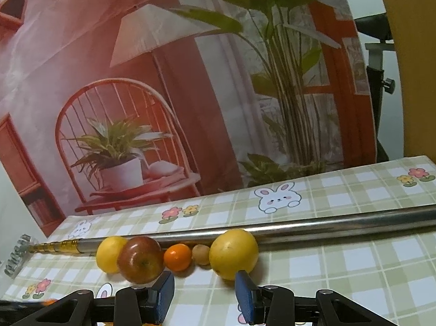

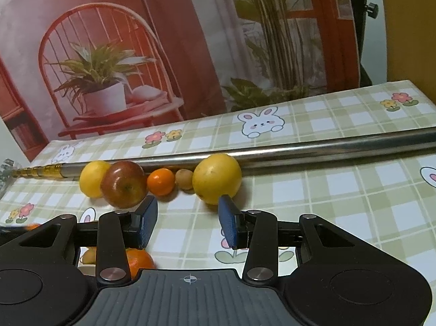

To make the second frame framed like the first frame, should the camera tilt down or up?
up
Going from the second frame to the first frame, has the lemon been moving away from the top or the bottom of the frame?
the top
